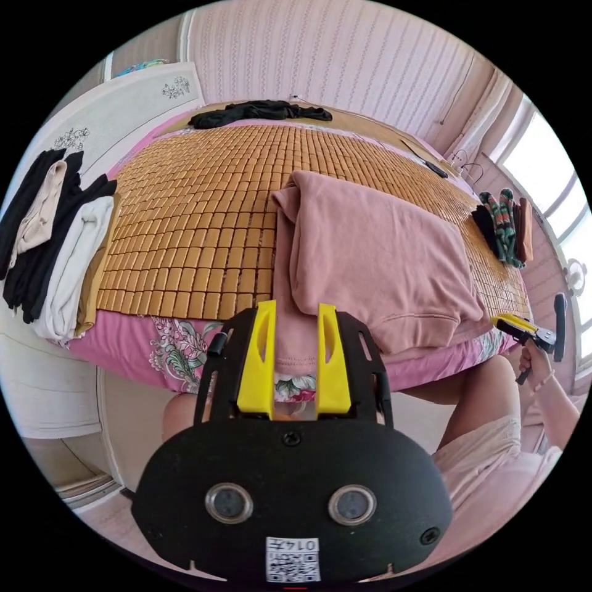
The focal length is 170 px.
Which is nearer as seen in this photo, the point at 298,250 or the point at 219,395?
the point at 219,395

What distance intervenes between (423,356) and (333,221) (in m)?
0.24

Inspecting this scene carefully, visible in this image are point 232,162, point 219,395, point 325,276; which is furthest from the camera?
point 232,162

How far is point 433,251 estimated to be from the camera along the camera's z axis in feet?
0.78

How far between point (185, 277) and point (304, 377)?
0.20m

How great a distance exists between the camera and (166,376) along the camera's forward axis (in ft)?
0.57

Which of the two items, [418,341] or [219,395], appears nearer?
[219,395]

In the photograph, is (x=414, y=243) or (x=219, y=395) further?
(x=414, y=243)

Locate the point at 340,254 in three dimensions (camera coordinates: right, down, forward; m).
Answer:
(0.050, -0.059, 0.203)

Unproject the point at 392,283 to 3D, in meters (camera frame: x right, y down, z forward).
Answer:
(0.123, -0.025, 0.210)

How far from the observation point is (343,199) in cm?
22.4

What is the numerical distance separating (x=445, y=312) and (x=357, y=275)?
16.3 cm

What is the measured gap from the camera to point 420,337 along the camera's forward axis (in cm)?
20.6

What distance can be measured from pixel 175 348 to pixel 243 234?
18.5cm

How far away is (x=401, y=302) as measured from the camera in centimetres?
20.8

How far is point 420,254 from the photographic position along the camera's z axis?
23.2 cm

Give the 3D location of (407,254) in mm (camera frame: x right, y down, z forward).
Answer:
(165, -73, 227)

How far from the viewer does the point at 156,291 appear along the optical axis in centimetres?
19.2

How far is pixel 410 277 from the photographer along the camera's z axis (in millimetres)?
219

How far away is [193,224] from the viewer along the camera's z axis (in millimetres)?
235

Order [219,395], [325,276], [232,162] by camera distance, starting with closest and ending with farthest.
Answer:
[219,395], [325,276], [232,162]

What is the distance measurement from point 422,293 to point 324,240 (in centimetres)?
16.3

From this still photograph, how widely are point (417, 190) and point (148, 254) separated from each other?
0.69 meters
